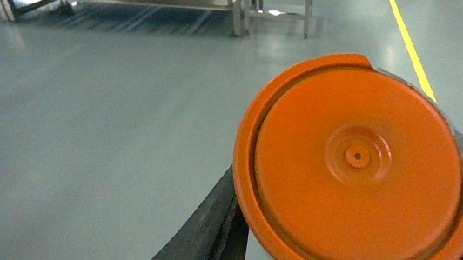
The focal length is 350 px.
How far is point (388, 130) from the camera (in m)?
0.068
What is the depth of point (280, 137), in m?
0.069
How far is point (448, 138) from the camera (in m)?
0.068
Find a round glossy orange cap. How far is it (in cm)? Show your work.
Location: (357, 195)
Endpoints: (276, 259), (432, 104)
Size in the image = √((432 − 276)² + (259 − 104)²) = 220 px
Physical size ≈ 4.2 cm
Distance from the camera = focal length × physical size / size in the image = 350 × 4.2 / 220 = 6.7 cm
